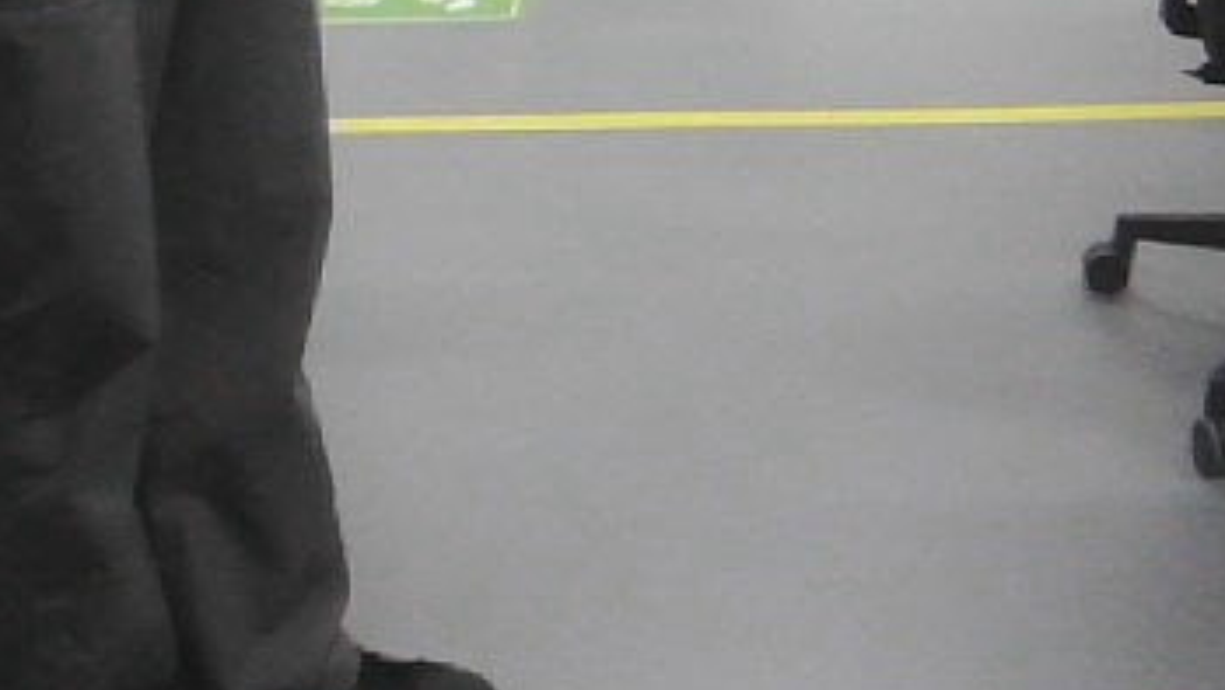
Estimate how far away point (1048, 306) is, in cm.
202.2
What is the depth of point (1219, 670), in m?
1.444
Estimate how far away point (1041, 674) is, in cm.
144.5
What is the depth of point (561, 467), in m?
1.769
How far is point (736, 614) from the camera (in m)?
1.544
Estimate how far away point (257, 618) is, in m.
1.305
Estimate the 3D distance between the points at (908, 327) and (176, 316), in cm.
103.9
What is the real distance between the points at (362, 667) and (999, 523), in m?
0.629
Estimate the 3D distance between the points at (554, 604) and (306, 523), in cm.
32.2
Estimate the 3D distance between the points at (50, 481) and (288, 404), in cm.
17.7
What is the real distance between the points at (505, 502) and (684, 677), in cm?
33.4
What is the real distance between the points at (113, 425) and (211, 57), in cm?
24.3
